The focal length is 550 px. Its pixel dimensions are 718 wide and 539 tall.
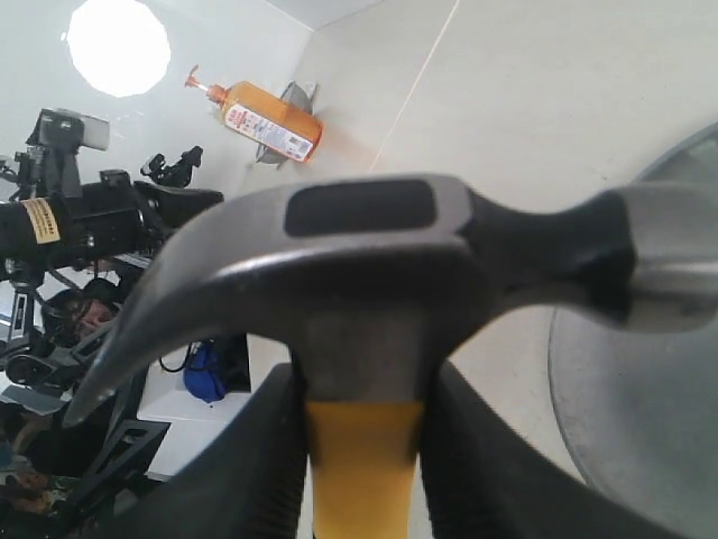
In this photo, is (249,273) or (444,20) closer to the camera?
(249,273)

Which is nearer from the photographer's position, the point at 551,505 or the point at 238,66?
the point at 551,505

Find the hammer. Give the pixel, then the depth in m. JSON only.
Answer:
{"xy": [365, 258], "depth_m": 0.069}

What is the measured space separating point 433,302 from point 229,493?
35mm

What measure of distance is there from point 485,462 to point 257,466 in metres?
0.032

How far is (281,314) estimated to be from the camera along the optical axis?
7.6 centimetres

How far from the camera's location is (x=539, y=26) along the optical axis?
1.698 feet

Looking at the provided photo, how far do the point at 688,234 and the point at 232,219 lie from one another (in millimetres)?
62

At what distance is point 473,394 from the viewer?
0.327 feet

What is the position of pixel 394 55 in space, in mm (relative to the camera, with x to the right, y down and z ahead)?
(60, -311, 904)

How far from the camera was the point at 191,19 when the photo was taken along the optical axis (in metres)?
1.715

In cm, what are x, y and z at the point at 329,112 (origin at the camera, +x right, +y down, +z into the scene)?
(-5.9, -27.8, 115.0)

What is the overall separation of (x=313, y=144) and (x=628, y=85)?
0.807 m

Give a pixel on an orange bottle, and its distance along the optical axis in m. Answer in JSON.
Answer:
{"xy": [267, 126], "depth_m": 1.108}

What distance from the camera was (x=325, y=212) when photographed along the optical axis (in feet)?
0.246

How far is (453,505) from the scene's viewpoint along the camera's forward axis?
8.8 centimetres

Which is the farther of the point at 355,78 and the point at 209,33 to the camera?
the point at 209,33

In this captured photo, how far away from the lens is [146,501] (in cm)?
6.8

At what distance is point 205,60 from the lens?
1.759 meters

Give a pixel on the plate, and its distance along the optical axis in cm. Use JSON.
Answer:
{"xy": [645, 417], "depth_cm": 25.6}
